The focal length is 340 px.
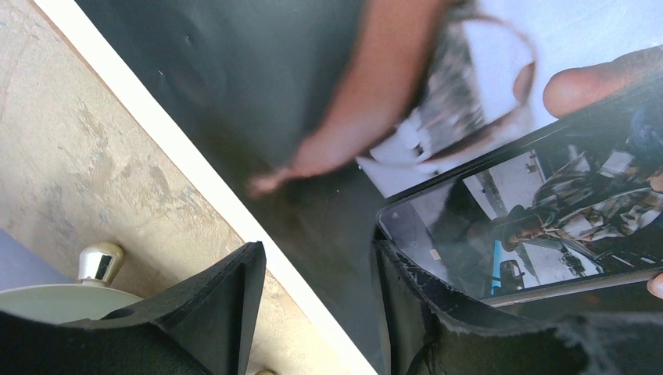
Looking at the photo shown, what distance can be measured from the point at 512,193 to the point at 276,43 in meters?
0.097

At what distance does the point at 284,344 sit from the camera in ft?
0.760

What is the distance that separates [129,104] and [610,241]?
202mm

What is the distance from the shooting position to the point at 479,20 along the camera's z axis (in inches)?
3.65

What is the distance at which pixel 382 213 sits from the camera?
0.462ft

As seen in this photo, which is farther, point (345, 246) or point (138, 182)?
point (138, 182)

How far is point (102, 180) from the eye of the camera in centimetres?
19.3

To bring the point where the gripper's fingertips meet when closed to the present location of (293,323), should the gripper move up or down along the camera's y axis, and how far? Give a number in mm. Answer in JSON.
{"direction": "down", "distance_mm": 59}

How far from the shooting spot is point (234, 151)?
5.82 inches

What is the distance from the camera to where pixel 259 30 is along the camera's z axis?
0.114 meters

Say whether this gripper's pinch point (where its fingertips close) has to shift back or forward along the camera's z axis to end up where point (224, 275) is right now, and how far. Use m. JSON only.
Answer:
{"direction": "back", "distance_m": 0.049}

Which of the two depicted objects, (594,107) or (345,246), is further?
(345,246)

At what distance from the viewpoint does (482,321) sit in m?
0.063

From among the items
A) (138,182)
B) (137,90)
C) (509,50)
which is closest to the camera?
(509,50)

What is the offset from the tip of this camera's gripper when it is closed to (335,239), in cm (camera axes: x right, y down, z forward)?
(0.7, -0.2, 1.0)

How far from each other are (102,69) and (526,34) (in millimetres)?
165

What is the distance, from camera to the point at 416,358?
0.080 m

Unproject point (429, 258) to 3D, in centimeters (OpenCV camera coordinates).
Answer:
(4.0, 2.9, 14.5)

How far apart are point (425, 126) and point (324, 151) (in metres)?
0.040

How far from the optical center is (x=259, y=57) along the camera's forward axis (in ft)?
0.393

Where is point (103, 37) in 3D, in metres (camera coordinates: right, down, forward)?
(-0.096, -0.063, 0.137)

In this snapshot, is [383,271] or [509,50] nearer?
[509,50]

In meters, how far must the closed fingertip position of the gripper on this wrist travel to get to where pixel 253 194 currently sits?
0.041

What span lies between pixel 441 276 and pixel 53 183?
0.784 ft

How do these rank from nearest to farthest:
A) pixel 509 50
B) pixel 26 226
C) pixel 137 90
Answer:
pixel 509 50 → pixel 137 90 → pixel 26 226

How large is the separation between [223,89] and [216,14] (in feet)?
0.088

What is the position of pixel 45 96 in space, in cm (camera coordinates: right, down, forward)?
(-14.7, -4.8, 16.8)
